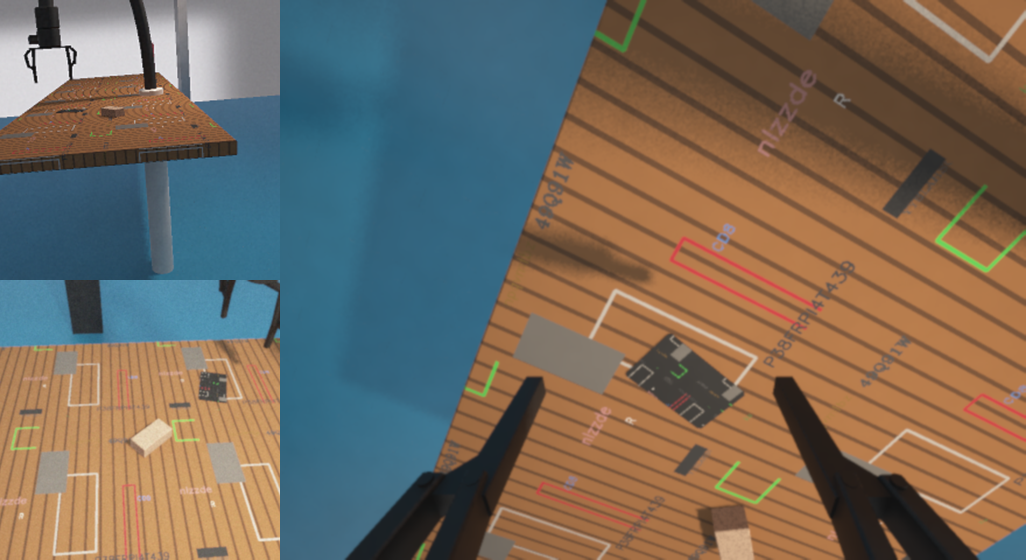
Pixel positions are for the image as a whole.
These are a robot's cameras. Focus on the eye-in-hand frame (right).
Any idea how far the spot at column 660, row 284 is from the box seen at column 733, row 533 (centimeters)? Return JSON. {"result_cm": 25.3}
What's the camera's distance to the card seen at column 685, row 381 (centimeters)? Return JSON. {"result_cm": 26.1}
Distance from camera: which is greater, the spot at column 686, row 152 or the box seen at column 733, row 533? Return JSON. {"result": "box seen at column 733, row 533"}
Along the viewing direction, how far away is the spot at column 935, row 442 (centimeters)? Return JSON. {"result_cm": 27.9}
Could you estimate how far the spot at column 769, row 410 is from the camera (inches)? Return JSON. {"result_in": 10.6}
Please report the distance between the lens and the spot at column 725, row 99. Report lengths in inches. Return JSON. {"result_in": 7.3}
